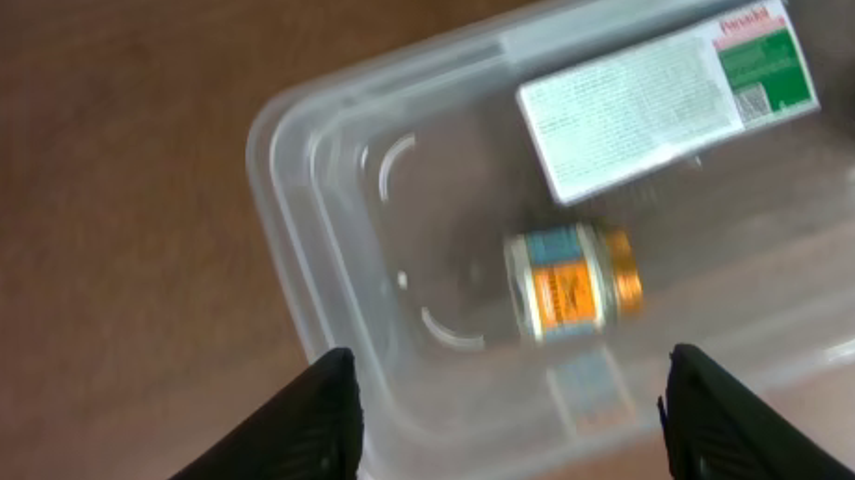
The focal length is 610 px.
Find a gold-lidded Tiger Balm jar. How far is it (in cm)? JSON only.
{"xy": [573, 266], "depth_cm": 24.0}
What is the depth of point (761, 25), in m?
0.26
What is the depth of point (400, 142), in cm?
27.9
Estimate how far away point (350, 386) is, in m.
0.09
